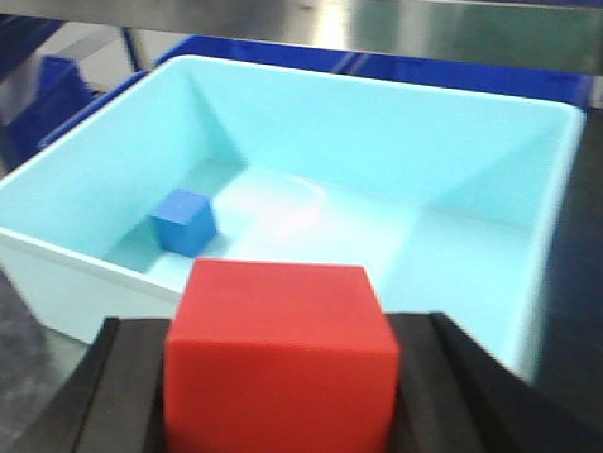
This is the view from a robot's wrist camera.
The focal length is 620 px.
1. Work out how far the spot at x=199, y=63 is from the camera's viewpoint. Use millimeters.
478
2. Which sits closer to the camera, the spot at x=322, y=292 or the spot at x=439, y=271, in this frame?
spot at x=322, y=292
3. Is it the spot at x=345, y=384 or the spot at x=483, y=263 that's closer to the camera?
spot at x=345, y=384
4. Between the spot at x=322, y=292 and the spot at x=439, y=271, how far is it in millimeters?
343
